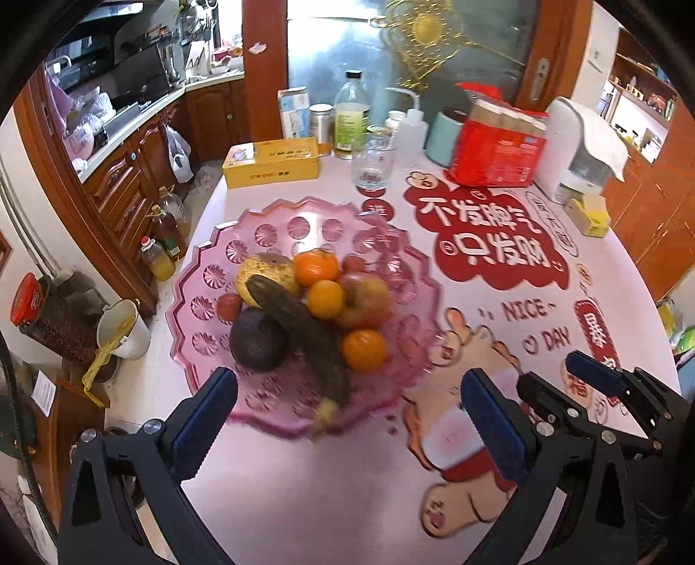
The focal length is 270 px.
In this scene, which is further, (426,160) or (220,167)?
(220,167)

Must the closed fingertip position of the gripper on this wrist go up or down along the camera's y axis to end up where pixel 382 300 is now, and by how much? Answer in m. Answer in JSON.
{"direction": "up", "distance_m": 0.030}

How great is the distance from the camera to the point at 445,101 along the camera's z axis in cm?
49.7

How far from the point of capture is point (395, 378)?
0.214 m

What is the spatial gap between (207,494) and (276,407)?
13.8 centimetres

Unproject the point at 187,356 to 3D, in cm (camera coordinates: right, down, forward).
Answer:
(-14.6, 5.7, 21.1)

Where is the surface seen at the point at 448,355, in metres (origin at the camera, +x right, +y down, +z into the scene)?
(0.120, 0.071, 0.293)

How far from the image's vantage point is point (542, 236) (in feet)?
1.456

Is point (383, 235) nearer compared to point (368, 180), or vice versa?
point (383, 235)

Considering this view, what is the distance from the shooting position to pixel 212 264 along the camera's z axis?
0.284 m

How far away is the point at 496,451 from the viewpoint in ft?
0.229

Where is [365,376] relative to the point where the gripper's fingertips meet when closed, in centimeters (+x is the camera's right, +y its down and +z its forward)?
(1.8, 3.9, 10.4)

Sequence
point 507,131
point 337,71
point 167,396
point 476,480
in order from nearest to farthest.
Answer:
1. point 476,480
2. point 167,396
3. point 507,131
4. point 337,71

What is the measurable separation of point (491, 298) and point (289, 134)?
0.516 m

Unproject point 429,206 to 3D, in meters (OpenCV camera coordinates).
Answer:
(0.151, -0.160, 0.449)

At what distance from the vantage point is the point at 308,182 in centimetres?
46.7

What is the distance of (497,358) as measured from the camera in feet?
0.960

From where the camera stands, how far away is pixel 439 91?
0.478 meters

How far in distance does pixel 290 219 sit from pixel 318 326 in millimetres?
163

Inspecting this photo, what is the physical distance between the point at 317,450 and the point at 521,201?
0.649m

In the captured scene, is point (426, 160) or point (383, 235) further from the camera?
point (426, 160)

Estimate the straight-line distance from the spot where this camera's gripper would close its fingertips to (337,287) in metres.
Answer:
0.118

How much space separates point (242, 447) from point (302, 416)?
94mm

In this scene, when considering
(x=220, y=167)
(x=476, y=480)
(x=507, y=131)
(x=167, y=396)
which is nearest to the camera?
(x=476, y=480)

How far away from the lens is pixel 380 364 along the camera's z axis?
234mm

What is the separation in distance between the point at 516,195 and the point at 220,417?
69.7cm

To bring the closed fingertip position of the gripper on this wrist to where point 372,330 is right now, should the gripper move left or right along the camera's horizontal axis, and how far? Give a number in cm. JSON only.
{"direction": "right", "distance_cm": 2.5}
